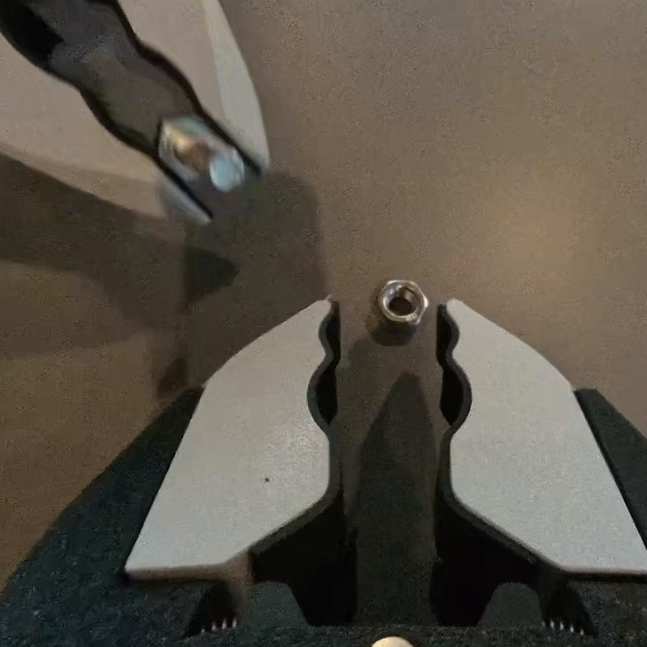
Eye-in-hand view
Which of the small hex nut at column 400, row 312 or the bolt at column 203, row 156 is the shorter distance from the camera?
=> bolt
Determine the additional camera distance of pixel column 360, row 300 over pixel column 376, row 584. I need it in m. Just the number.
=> 0.037
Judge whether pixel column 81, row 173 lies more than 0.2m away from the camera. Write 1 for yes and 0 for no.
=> 0
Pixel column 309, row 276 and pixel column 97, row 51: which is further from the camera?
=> pixel column 97, row 51
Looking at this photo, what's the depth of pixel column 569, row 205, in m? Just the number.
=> 0.179
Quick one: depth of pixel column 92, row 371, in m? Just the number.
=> 0.164
